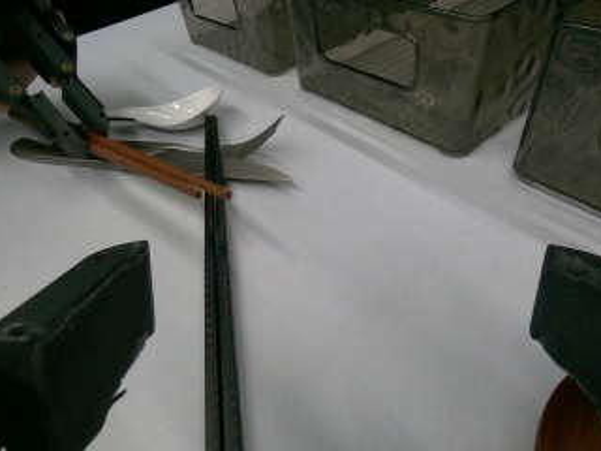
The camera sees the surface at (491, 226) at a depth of 7.6 in.
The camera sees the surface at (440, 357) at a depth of 6.0 in.
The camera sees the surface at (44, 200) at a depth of 10.3 in.
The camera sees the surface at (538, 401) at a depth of 5.4 in.
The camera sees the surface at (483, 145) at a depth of 9.4 in.
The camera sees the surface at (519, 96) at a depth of 9.4 in.
